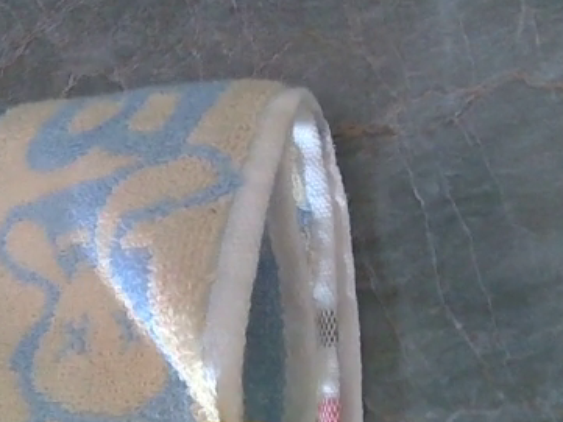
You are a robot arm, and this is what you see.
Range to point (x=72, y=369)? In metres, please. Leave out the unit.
0.113
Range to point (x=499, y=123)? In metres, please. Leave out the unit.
0.159
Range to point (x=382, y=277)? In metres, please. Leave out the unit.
0.167
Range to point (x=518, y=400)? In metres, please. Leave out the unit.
0.159
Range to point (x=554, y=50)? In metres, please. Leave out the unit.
0.155
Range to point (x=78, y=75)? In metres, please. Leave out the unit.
0.188
